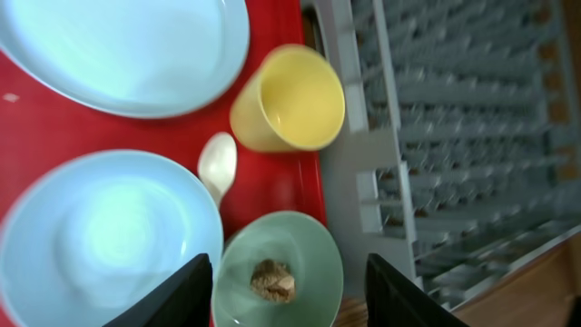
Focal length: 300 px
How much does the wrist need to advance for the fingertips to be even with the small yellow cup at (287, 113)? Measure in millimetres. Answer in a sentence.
The gripper's remaining advance to be level with the small yellow cup at (287, 113) is 205 millimetres.
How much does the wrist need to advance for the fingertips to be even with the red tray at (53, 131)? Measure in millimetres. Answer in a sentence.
The gripper's remaining advance to be level with the red tray at (53, 131) is 121 millimetres.
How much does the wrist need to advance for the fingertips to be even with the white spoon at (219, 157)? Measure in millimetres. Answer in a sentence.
The gripper's remaining advance to be level with the white spoon at (219, 157) is 158 millimetres.
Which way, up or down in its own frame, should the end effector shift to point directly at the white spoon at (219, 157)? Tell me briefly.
It's down in the gripper's frame.
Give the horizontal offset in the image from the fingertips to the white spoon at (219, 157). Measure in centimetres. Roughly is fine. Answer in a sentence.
I need to move sideways to line up with the white spoon at (219, 157), and the move is 6 centimetres to the left.
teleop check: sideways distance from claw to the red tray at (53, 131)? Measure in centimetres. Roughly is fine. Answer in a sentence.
Measured sideways from the fingers, the position of the red tray at (53, 131) is 17 centimetres to the left.
